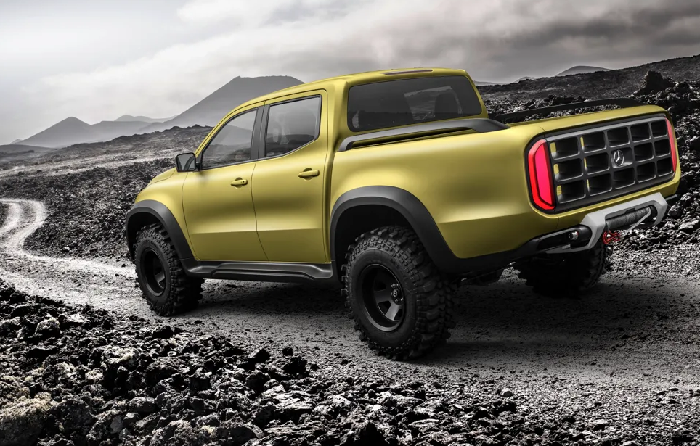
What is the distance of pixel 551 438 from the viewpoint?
321 cm

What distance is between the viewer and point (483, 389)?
4.09 meters

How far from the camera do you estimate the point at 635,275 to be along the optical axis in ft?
21.9

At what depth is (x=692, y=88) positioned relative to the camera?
52.4 ft

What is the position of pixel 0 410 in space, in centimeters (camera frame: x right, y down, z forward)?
(-204, 110, 406)

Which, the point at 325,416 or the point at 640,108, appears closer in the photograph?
the point at 325,416

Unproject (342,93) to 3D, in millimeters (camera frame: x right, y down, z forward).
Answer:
(-57, -965, 5148)

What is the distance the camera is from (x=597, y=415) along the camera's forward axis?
350cm

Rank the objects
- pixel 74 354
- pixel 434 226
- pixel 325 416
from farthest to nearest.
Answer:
pixel 74 354 > pixel 434 226 > pixel 325 416

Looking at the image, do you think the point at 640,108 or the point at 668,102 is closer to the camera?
the point at 640,108

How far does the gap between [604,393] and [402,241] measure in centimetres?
150

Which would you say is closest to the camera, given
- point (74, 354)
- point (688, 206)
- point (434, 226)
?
point (434, 226)

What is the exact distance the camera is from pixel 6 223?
19.1m

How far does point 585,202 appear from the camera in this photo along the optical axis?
4.20m

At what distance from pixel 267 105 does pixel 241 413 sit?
293 centimetres

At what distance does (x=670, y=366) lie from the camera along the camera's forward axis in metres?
4.23

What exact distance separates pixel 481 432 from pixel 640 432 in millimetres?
731

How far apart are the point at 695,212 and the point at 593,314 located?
11.8 ft

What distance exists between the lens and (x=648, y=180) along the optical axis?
15.5 feet

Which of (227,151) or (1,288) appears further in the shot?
(1,288)

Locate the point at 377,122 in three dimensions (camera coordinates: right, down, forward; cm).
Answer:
(21, -76, 523)

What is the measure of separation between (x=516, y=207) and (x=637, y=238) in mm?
4588

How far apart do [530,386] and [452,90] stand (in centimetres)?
269
